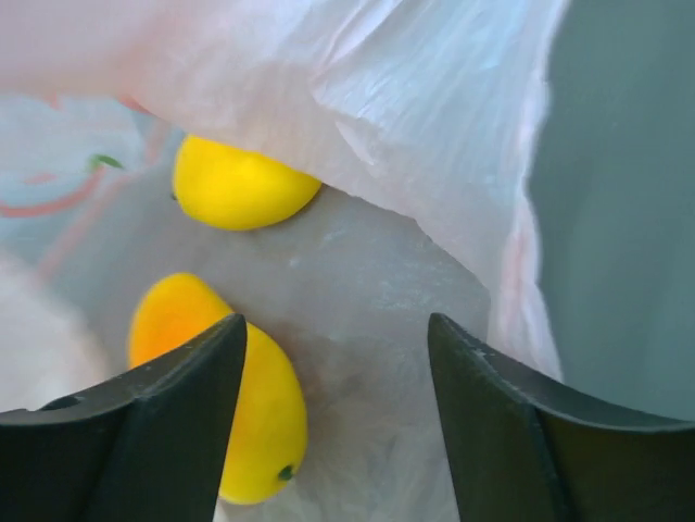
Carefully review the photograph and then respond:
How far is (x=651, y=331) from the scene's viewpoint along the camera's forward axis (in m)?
0.171

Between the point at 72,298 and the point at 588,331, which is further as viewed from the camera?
the point at 72,298

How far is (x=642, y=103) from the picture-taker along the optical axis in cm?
20.6

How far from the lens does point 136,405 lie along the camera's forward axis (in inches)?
2.83

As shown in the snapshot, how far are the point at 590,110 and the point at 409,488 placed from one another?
0.664 ft

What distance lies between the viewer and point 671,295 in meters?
0.173

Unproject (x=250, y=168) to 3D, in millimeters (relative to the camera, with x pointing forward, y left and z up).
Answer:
(208, 48, 47)

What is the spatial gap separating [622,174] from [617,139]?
0.020 meters

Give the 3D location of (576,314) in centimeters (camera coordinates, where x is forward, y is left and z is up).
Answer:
(18.3, -9.9, -2.2)

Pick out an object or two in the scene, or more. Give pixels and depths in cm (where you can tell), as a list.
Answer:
- yellow fruit (237, 185): 20.9 cm
- yellow-orange mango-like fruit (267, 411)

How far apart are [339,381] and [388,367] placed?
0.083 feet

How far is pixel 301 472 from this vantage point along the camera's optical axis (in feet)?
0.658

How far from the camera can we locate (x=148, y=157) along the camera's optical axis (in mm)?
323

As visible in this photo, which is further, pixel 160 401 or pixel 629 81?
pixel 629 81

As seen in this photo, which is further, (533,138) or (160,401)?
(533,138)

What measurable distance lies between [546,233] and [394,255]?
0.242 feet

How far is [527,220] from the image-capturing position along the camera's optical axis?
0.199 m

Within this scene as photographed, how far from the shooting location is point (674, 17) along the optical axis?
0.216 metres
